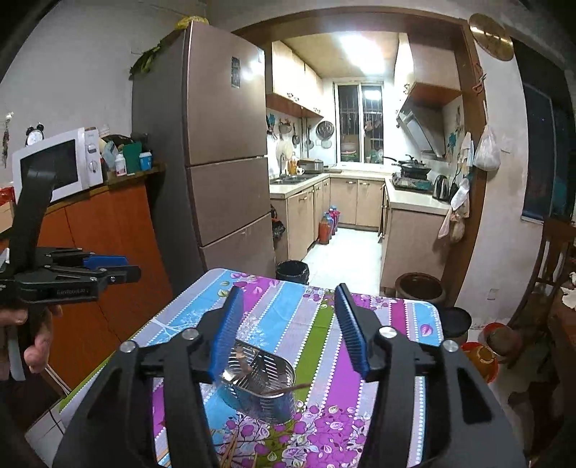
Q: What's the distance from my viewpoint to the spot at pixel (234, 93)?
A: ~87 centimeters.
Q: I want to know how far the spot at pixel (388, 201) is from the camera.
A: ~163 centimeters.
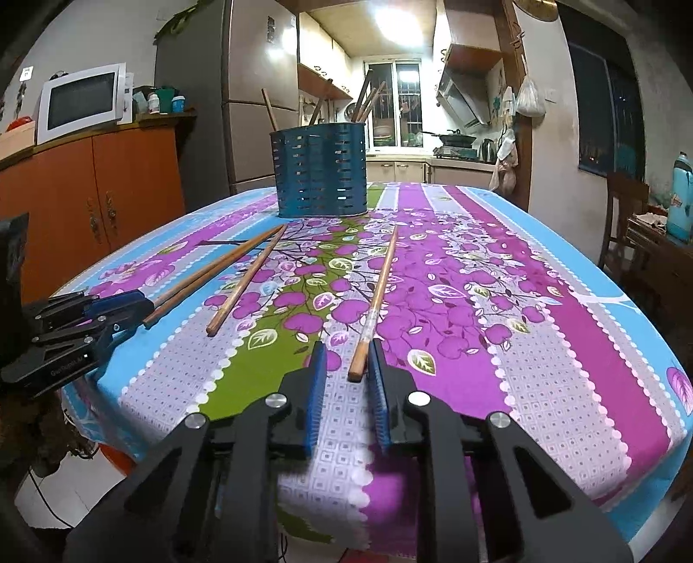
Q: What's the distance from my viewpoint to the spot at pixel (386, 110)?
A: ~306 centimeters.
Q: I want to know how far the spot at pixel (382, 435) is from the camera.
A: ~7 centimeters.
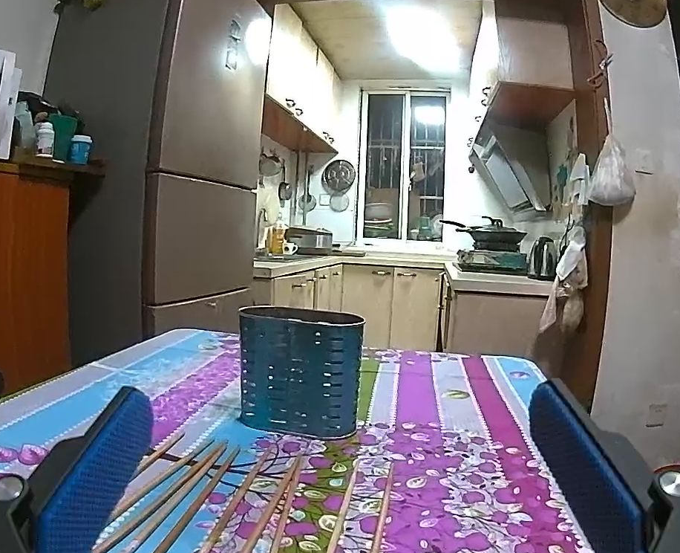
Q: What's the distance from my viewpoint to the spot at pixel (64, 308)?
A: ~108 centimeters.
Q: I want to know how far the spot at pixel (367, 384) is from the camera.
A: ~71 centimeters.
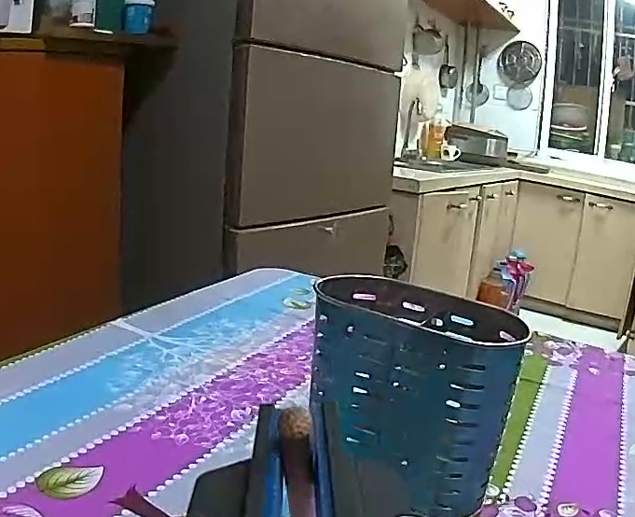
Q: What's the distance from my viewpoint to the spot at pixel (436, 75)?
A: ~310 centimeters.
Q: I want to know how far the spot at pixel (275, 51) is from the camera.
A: ~103 centimeters.
